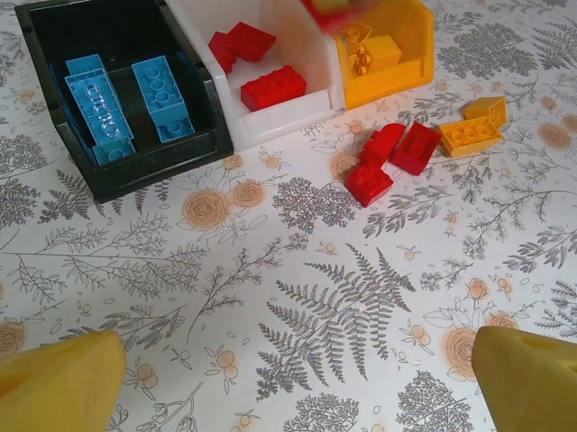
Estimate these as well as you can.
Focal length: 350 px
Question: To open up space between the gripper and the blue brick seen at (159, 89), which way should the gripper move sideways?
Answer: right

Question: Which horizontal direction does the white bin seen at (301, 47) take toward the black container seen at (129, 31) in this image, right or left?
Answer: left

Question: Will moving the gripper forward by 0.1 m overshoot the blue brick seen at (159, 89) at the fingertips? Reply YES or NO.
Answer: NO

